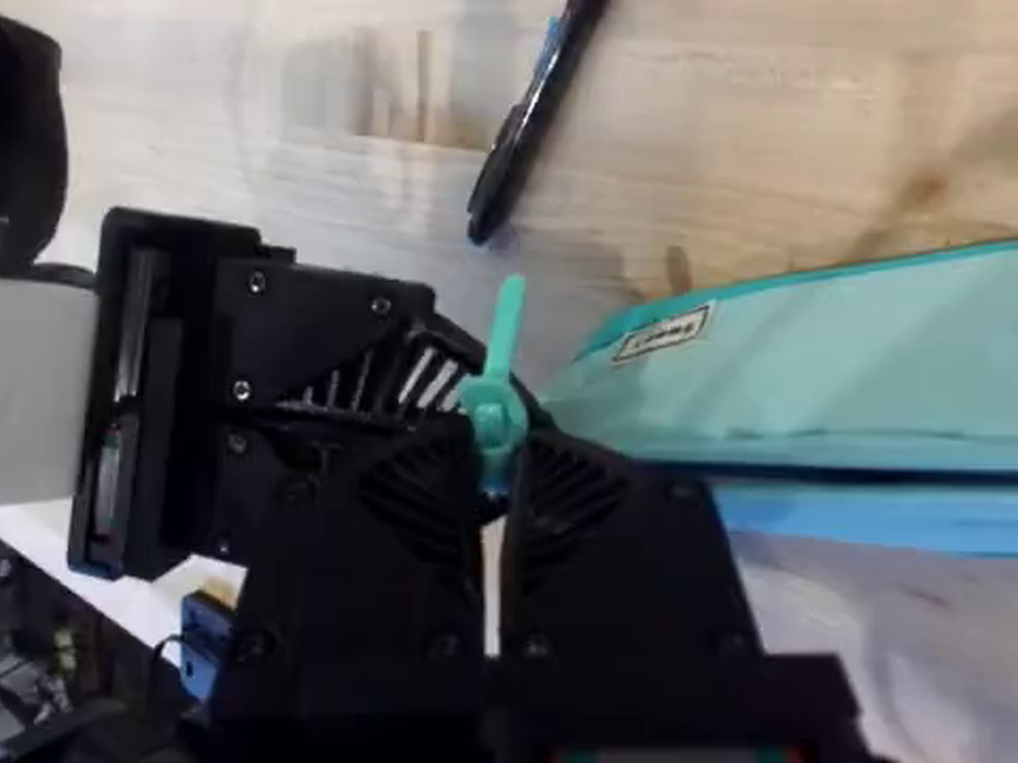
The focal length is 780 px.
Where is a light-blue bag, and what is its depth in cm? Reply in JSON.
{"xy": [902, 401], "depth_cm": 17.9}
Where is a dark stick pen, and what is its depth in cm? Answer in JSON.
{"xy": [505, 172], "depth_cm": 30.5}
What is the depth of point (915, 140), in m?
0.23
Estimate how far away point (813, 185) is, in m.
0.25
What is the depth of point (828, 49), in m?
0.24
